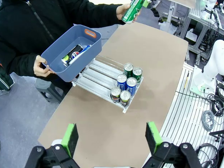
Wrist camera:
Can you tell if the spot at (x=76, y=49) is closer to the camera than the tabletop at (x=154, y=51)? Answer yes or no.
Yes.

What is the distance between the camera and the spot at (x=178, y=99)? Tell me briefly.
The camera is 33.2 inches from the spot at (x=178, y=99).

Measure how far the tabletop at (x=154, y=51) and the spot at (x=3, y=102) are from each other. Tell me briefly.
I'd say 102.0 inches.

